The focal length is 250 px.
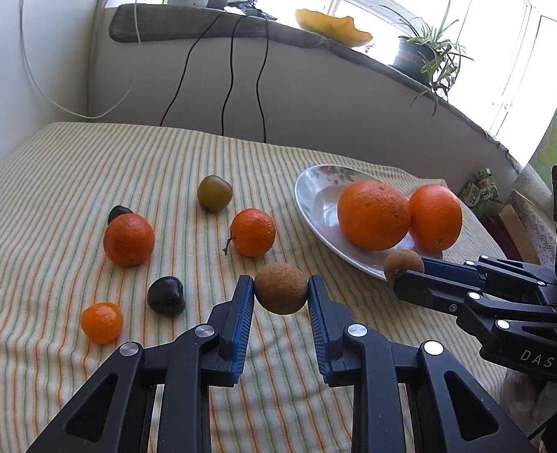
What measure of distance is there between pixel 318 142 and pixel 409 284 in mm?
492

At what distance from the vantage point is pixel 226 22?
335mm

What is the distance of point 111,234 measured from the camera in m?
0.141

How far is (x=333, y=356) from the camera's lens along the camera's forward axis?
7.2 centimetres

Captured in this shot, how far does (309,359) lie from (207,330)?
0.095 metres

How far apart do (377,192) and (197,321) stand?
0.181m

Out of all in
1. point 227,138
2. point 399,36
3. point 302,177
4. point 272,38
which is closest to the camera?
point 302,177

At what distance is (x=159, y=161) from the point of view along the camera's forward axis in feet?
0.842

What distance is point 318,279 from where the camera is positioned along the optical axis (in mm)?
114

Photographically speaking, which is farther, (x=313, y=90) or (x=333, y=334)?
(x=313, y=90)

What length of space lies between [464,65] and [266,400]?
193.9 centimetres

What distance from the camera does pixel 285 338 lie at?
6.10 inches

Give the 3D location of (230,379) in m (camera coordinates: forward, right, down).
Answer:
(0.067, -0.015, 0.047)

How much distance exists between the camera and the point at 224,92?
423mm

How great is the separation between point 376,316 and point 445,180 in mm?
758

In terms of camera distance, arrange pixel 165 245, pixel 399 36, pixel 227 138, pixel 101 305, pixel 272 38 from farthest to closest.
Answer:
pixel 399 36 > pixel 272 38 > pixel 227 138 > pixel 165 245 > pixel 101 305

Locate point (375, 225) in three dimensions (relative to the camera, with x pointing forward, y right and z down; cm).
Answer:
(20.6, 8.3, -0.1)

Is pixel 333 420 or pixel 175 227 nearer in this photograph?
pixel 333 420

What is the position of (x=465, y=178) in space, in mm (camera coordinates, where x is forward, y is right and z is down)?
(725, 683, -169)

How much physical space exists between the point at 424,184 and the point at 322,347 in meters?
0.475

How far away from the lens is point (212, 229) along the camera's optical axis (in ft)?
0.692

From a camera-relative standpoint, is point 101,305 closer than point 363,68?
Yes

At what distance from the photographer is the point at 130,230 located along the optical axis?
14.5cm
